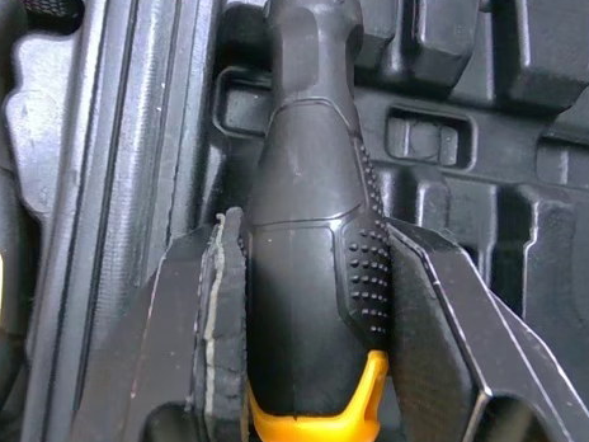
### Give me the direct distance from the point at (269,240) to the black screwdriver at (310,175). Measure in centimeters.
1.3 cm

### Find the depth of the black screwdriver at (310,175). Measure in centimeters.
8.6 cm

### When you look at this picture and think about how far things are from the camera, which would you say is nearer, the point at (481,423) or the point at (510,230)?
the point at (481,423)

### camera to the point at (90,141) distance pls
Measure in centimeters.
9.5 cm

### Is it more than 20 cm from the camera to the point at (123,261)? Write 1 for yes and 0 for no.
0

### How far away from the viewer does the point at (207,191) sit (centimeters)?
10.2 cm

### Distance of the point at (496,239) from the lens (centimeters)?
13.5 cm

### Tell me the distance from the viewpoint to the point at (269,240). Measure in centimeters.
8.3 cm

